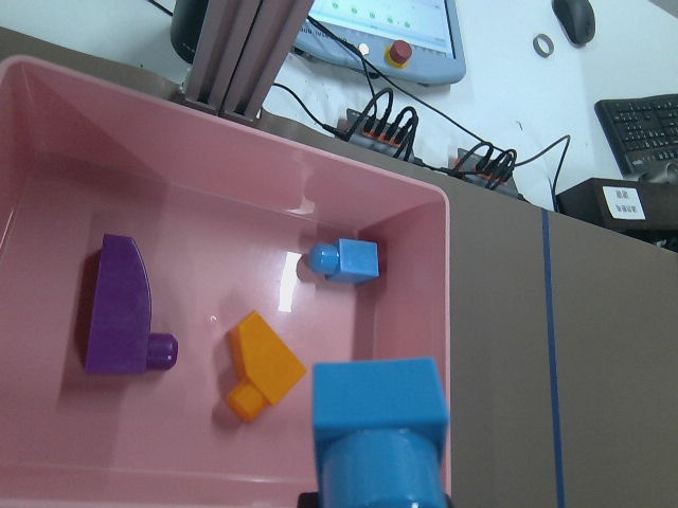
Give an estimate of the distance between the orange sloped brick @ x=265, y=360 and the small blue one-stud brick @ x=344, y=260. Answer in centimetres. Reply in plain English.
A straight line from the orange sloped brick @ x=265, y=360 to the small blue one-stud brick @ x=344, y=260 would be 11.1 centimetres long.

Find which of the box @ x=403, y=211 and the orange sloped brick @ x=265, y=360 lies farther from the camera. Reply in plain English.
As for the box @ x=403, y=211 and the orange sloped brick @ x=265, y=360, the farther away is the box.

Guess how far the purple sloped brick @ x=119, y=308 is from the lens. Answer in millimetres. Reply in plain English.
Looking through the camera, the purple sloped brick @ x=119, y=308 is about 341 millimetres away.

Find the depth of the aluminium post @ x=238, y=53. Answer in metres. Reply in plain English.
From the viewpoint of this photo, the aluminium post @ x=238, y=53 is 0.364 metres away.

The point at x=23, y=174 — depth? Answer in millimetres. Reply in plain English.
From the viewpoint of this photo, the point at x=23, y=174 is 362 millimetres away.

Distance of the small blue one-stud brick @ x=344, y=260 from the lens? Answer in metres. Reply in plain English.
The depth of the small blue one-stud brick @ x=344, y=260 is 0.429 metres.

